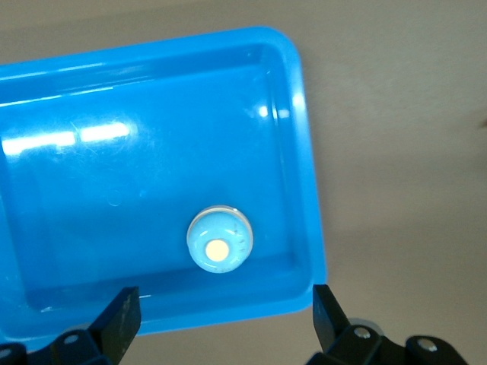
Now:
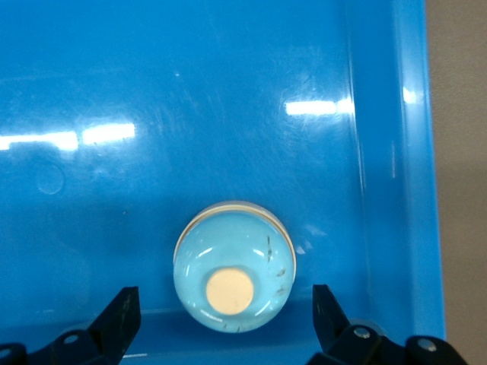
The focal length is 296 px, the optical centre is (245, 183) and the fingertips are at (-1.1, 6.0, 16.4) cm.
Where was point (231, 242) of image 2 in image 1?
[216, 227]
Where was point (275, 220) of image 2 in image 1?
[239, 214]
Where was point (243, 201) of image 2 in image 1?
[223, 205]
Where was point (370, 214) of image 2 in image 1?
[288, 205]
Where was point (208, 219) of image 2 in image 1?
[204, 216]
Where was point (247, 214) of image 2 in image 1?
[225, 212]
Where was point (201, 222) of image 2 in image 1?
[201, 218]
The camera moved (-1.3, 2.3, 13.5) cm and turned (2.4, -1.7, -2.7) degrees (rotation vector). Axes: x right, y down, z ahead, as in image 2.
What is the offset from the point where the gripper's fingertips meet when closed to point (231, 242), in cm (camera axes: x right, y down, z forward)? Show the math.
In image 1: (216, 227)
Lens distortion: small
With the camera's turn undone = (216, 227) rotated by (-2.4, 1.7, 2.7) degrees = (222, 238)
Parallax in x = 222 - 231 = -9 px, too small to triangulate
Depth by eye ≈ 13.3 cm
Right of the camera = (x - centre x) × depth / focal length = (231 - 245) × 13.3 / 296 = -0.6 cm
Down from the camera = (y - centre y) × depth / focal length = (242 - 183) × 13.3 / 296 = 2.7 cm
Offset = (right, down, depth) - fingertips = (-0.6, 2.7, 13.3) - (-1.1, 6.0, 16.4) = (0.5, -3.3, -3.1) cm
Would the fingertips close on that exact spot? no
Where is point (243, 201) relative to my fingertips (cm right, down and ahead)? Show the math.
In image 1: (223, 205)
Lens distortion: small, but the point shifts too little to triangulate reliably
Depth by eye ≈ 16.1 cm
Right of the camera = (x - centre x) × depth / focal length = (243 - 245) × 16.1 / 296 = -0.1 cm
Down from the camera = (y - centre y) × depth / focal length = (201 - 183) × 16.1 / 296 = 1.0 cm
Offset = (right, down, depth) - fingertips = (-0.1, 1.0, 16.1) - (-1.1, 6.0, 16.4) = (1.0, -5.0, -0.3) cm
Would the fingertips close on that exact spot? no
